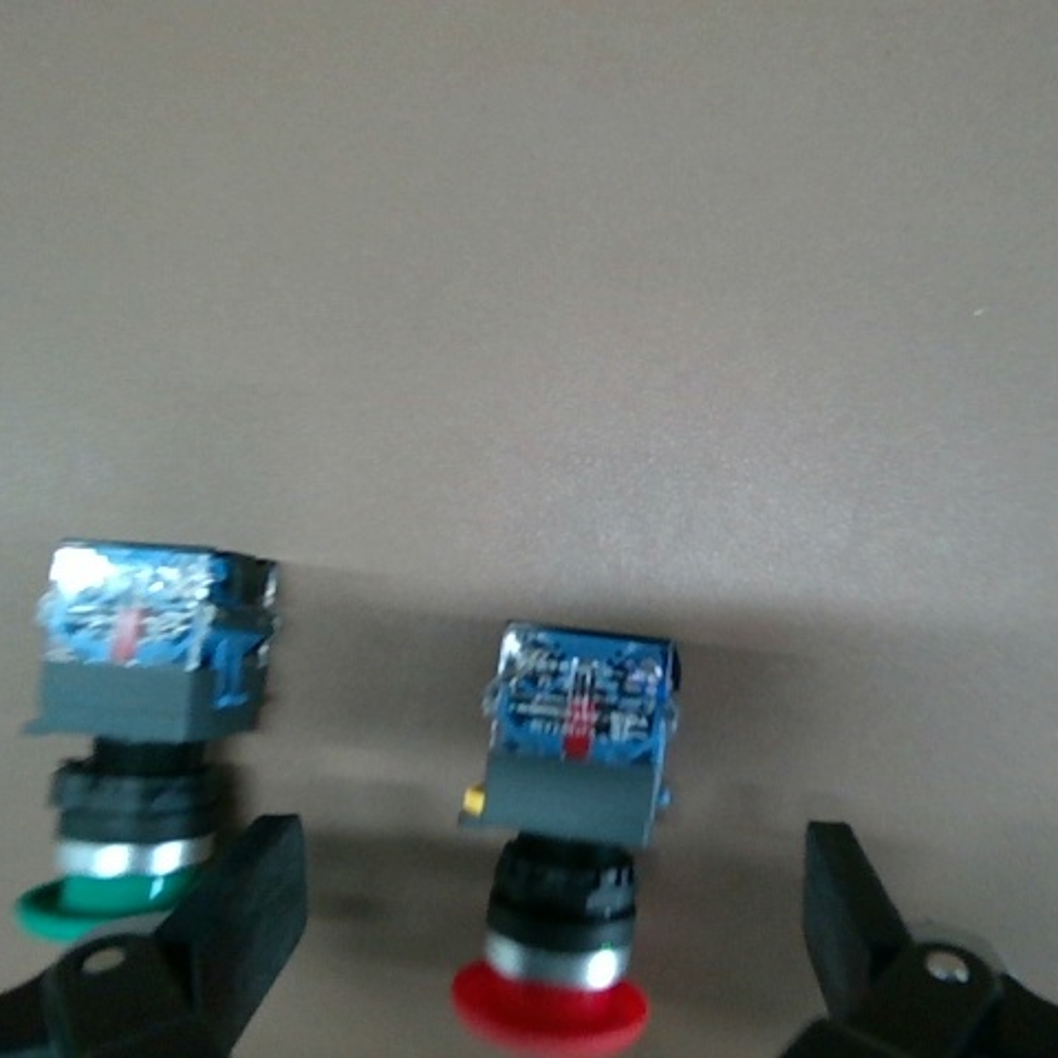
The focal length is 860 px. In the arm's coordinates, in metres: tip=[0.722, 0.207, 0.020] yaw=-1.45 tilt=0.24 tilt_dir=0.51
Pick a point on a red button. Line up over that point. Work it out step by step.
Red button: pixel (565, 882)
Where the gripper would land: (562, 842)
Error right in the image ≈ 0.000 m
Error up in the image ≈ -0.006 m
Image right, in the arm's axes = (cos(yaw), sin(yaw)) = (cos(-1.45), sin(-1.45)) = (0.121, -0.993)
Image up, in the arm's axes = (-sin(yaw), cos(yaw)) = (0.993, 0.121)
Move = error right · image right + error up · image up = 0.000 · (0.121, -0.993) + (-0.006) · (0.993, 0.121) = (-0.006, -0.001) m
Target = tip + move = (0.722, 0.207) + (-0.006, -0.001) = (0.716, 0.206) m
Length of the move = √((-0.006)² + (-0.001)²) = 0.006 m
Lined up before the move (within 0.02 m)? 0.006 < 0.02, so yes
